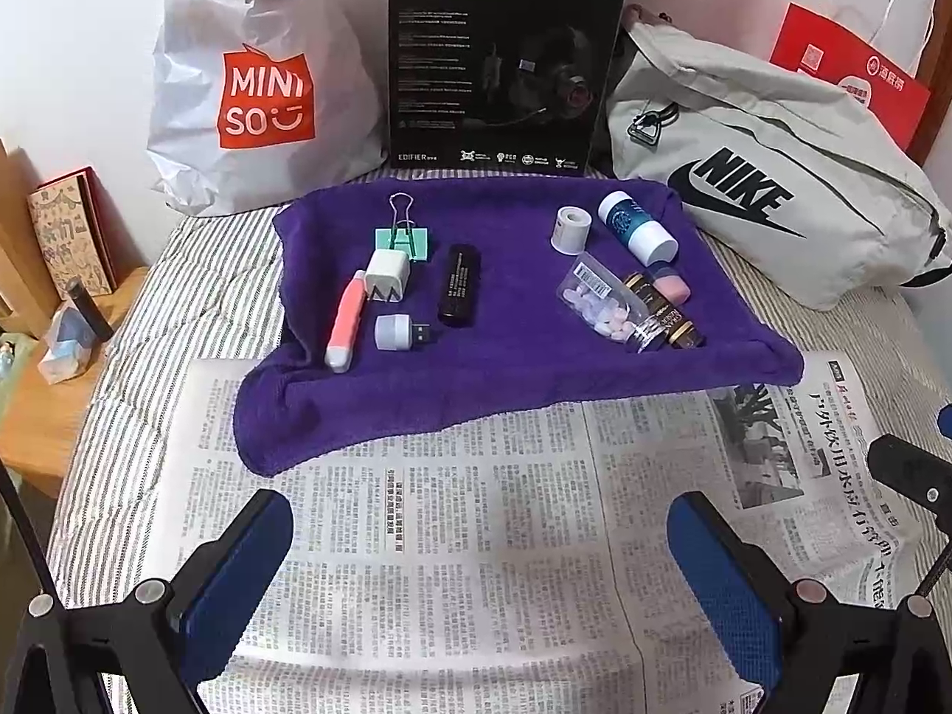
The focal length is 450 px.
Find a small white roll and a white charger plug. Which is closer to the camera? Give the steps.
Small white roll: at (571, 230), depth ≈ 35.2 cm
White charger plug: at (388, 278), depth ≈ 30.6 cm
Comparison: 30.6 < 35.2
Closer: white charger plug
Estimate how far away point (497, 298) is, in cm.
33.3
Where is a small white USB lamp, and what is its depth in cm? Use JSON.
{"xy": [400, 333], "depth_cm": 28.3}
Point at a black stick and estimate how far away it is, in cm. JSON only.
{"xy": [460, 285], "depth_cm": 32.2}
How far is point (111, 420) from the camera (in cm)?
25.0
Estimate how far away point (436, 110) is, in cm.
39.2
